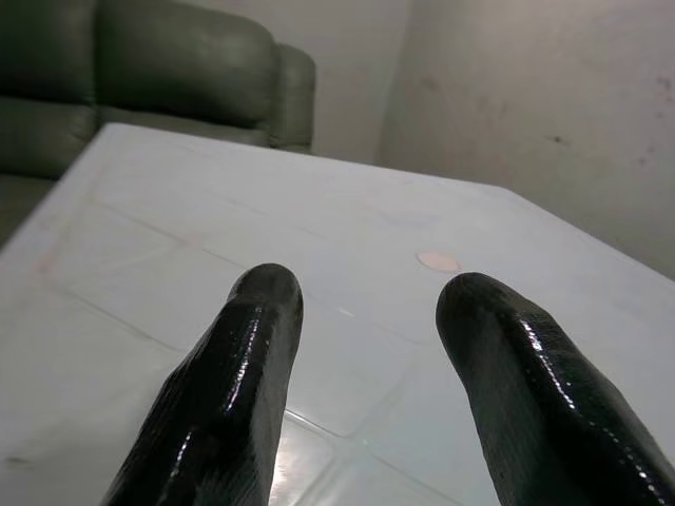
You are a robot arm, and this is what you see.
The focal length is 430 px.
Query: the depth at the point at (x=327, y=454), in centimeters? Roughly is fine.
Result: about 21 centimeters
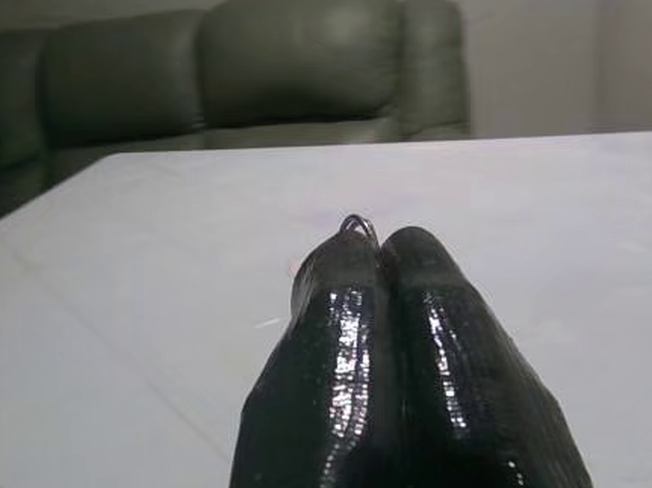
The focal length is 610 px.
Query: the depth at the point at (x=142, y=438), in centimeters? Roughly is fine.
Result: about 31 centimeters
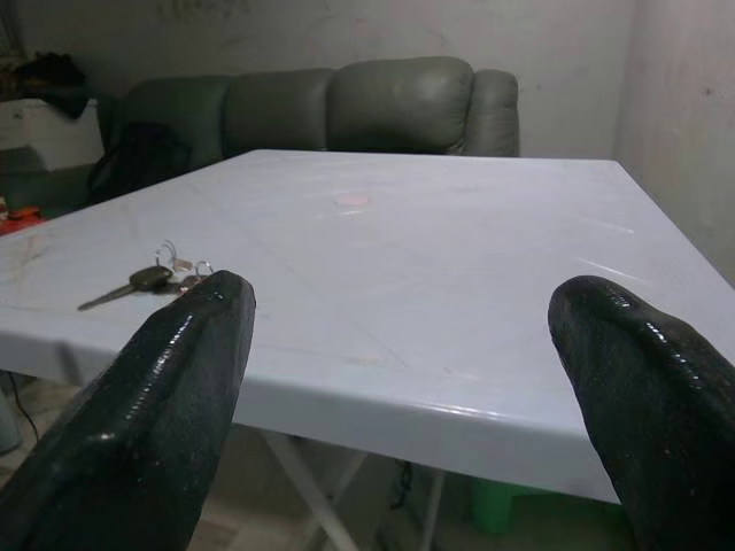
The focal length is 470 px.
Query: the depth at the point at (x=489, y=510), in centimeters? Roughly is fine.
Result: about 90 centimeters
